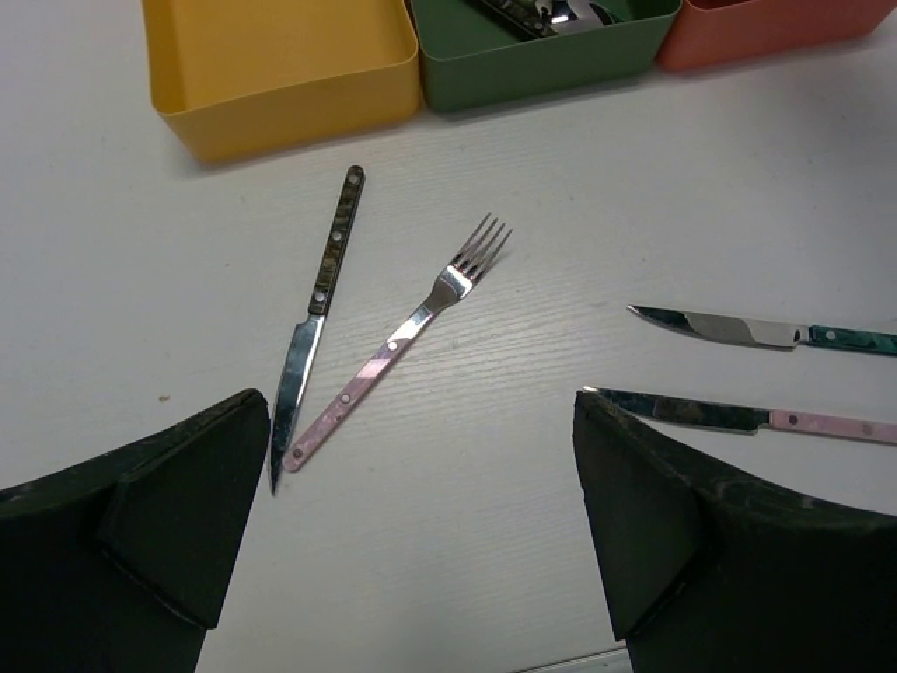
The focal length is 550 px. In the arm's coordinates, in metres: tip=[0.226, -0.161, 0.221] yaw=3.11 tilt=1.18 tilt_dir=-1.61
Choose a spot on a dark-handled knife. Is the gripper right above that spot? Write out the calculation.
Dark-handled knife: at (303, 347)
Where the gripper would land: (426, 463)
Offset right in the picture ≈ -0.084 m
Offset up in the picture ≈ 0.076 m
Picture right, in the arm's axes = (cos(yaw), sin(yaw)) = (cos(3.11), sin(3.11)) = (-1.000, 0.032)
Picture up, in the arm's axes = (-sin(yaw), cos(yaw)) = (-0.032, -1.000)
Move = offset right × picture right + offset up × picture up = -0.084 × (-1.000, 0.032) + 0.076 × (-0.032, -1.000) = (0.082, -0.079) m
Target = tip + move = (0.226, -0.161) + (0.082, -0.079) = (0.308, -0.240) m
Length of the move = √(0.082² + (-0.079)²) = 0.114 m
Lined up (within 0.02 m)? 0.114 ≥ 0.02, so no
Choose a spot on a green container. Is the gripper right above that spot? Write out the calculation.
Green container: at (478, 63)
Where the gripper would land: (426, 463)
Offset right in the picture ≈ 0.033 m
Offset up in the picture ≈ 0.262 m
Picture right, in the arm's axes = (cos(yaw), sin(yaw)) = (cos(3.11), sin(3.11)) = (-1.000, 0.032)
Picture up, in the arm's axes = (-sin(yaw), cos(yaw)) = (-0.032, -1.000)
Move = offset right × picture right + offset up × picture up = 0.033 × (-1.000, 0.032) + 0.262 × (-0.032, -1.000) = (-0.041, -0.261) m
Target = tip + move = (0.226, -0.161) + (-0.041, -0.261) = (0.185, -0.422) m
Length of the move = √((-0.041)² + (-0.261)²) = 0.264 m
Lined up (within 0.02 m)? 0.264 ≥ 0.02, so no
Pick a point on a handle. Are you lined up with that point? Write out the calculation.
Handle: at (338, 239)
Where the gripper would land: (426, 463)
Offset right in the picture ≈ -0.064 m
Offset up in the picture ≈ 0.154 m
Picture right, in the arm's axes = (cos(yaw), sin(yaw)) = (cos(3.11), sin(3.11)) = (-1.000, 0.032)
Picture up, in the arm's axes = (-sin(yaw), cos(yaw)) = (-0.032, -1.000)
Move = offset right × picture right + offset up × picture up = -0.064 × (-1.000, 0.032) + 0.154 × (-0.032, -1.000) = (0.059, -0.156) m
Target = tip + move = (0.226, -0.161) + (0.059, -0.156) = (0.285, -0.317) m
Length of the move = √(0.059² + (-0.156)²) = 0.167 m
Lined up (within 0.02 m)? 0.167 ≥ 0.02, so no
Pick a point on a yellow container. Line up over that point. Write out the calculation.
Yellow container: at (250, 76)
Where the gripper would land: (426, 463)
Offset right in the picture ≈ -0.143 m
Offset up in the picture ≈ 0.297 m
Picture right, in the arm's axes = (cos(yaw), sin(yaw)) = (cos(3.11), sin(3.11)) = (-1.000, 0.032)
Picture up, in the arm's axes = (-sin(yaw), cos(yaw)) = (-0.032, -1.000)
Move = offset right × picture right + offset up × picture up = -0.143 × (-1.000, 0.032) + 0.297 × (-0.032, -1.000) = (0.133, -0.302) m
Target = tip + move = (0.226, -0.161) + (0.133, -0.302) = (0.359, -0.463) m
Length of the move = √(0.133² + (-0.302)²) = 0.330 m
Lined up before the move (within 0.02 m)? 0.330 ≥ 0.02, so no
